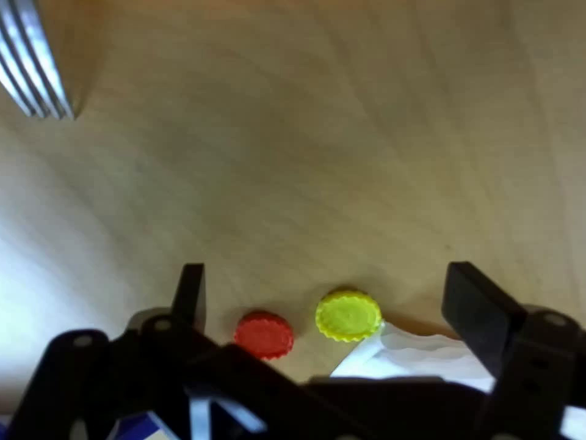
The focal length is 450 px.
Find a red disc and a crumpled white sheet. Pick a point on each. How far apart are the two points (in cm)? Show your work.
Red disc: at (264, 335), depth ~ 23.9 cm
Crumpled white sheet: at (417, 354), depth ~ 21.7 cm
Gap across the image ~ 7.3 cm
Depth gap = 23.9 - 21.7 = 2.2 cm
Distance = sqrt(gap across the image**2 + depth gap**2) = sqrt(7.3**2 + 2.2**2) = 7.6 cm
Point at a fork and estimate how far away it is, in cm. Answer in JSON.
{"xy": [14, 57], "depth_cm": 15.6}
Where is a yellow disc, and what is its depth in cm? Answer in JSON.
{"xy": [348, 315], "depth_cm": 22.2}
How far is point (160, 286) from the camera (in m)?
0.233
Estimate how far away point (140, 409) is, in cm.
11.6
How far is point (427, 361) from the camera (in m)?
0.220
